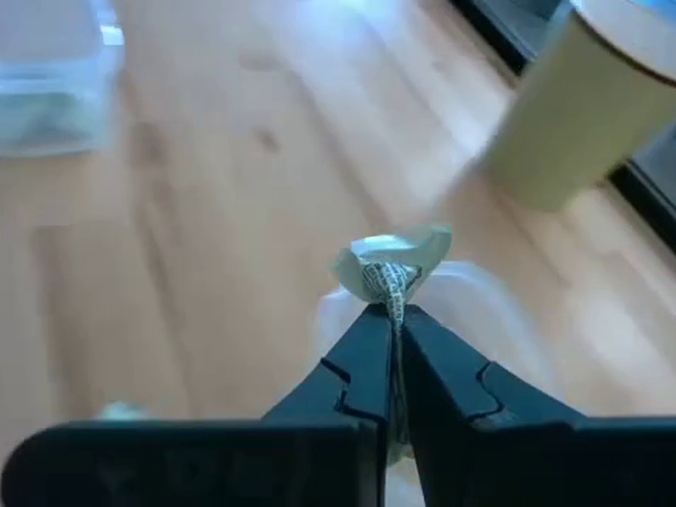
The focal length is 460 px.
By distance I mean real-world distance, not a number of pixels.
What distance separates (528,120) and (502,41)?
8.10 inches

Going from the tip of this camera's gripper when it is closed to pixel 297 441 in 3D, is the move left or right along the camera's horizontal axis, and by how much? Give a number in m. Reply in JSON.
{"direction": "left", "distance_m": 0.019}

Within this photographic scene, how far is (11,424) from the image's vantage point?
16.6 centimetres

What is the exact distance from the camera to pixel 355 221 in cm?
26.8

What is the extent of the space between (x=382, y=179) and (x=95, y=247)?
16.8 cm

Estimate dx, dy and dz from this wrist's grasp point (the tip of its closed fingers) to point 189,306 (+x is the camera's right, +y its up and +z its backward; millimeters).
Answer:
(-82, -6, -101)

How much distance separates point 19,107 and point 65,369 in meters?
0.114

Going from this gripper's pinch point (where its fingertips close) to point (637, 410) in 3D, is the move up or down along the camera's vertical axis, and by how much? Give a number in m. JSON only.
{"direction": "down", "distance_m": 0.070}

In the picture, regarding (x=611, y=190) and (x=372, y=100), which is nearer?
(x=372, y=100)

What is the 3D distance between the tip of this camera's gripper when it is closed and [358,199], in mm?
179

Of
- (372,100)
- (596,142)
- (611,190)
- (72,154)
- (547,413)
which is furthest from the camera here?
(611,190)

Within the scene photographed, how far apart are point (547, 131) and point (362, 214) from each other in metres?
0.129

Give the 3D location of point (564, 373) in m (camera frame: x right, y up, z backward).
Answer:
(0.125, -0.066, -0.246)

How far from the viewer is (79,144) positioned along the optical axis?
0.239 m

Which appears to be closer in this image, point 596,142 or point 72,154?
point 72,154

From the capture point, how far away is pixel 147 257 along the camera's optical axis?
219mm

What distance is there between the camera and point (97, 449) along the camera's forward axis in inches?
1.38

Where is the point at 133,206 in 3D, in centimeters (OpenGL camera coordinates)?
(-10.2, 2.4, -23.2)

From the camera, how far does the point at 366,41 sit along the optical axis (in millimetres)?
393

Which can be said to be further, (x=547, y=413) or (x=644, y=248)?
(x=644, y=248)

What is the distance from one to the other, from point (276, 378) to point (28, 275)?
11.3cm

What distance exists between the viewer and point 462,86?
396 mm

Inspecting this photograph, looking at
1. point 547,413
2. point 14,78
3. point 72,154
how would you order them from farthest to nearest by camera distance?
point 72,154, point 14,78, point 547,413

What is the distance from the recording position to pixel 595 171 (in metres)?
0.289

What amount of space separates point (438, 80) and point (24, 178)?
31.1 cm

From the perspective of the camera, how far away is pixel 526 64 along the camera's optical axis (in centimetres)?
43.0

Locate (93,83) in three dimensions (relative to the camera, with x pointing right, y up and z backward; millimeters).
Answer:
(-104, 73, -199)
